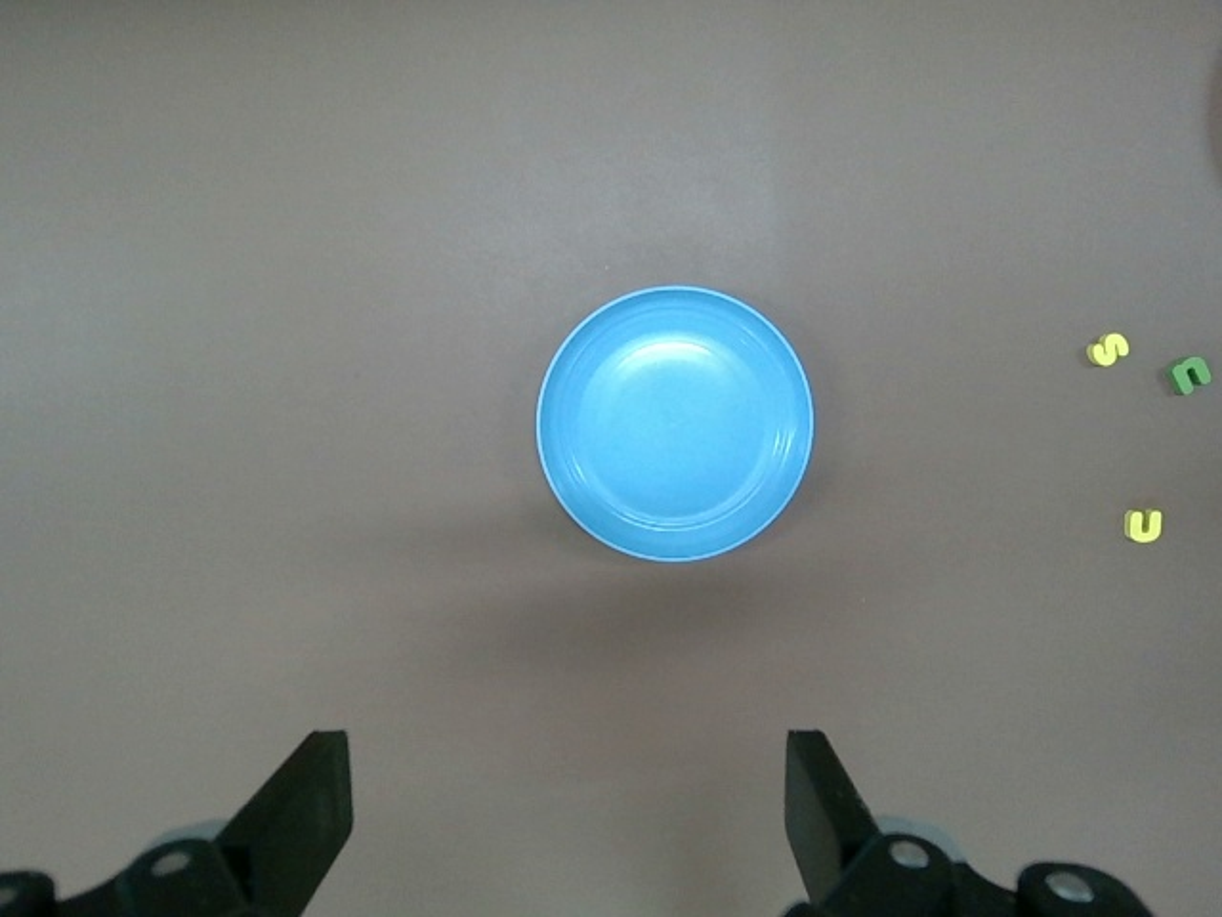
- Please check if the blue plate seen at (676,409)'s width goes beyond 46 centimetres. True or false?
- false
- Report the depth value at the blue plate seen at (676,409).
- 0.543 metres
